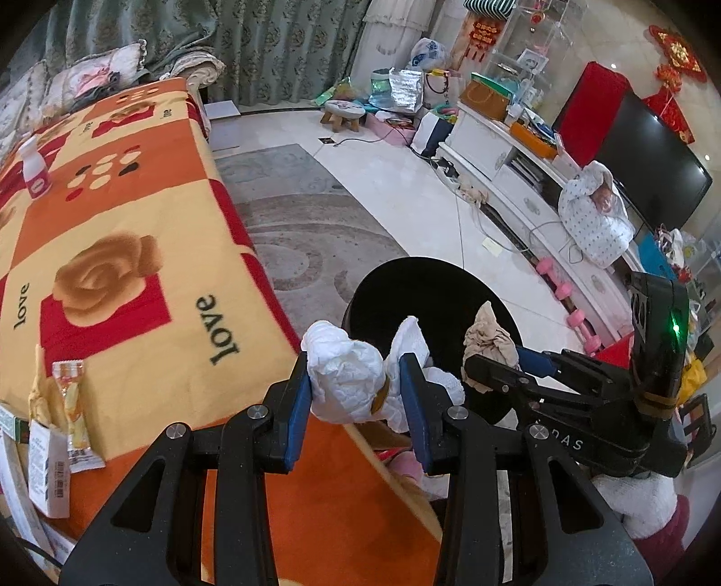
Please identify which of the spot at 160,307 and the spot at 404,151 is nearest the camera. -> spot at 160,307
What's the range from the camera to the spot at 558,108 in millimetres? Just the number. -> 1059
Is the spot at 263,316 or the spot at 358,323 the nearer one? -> spot at 263,316
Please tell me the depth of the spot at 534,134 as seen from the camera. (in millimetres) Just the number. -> 996
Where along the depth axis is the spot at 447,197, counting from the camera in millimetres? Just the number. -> 1372
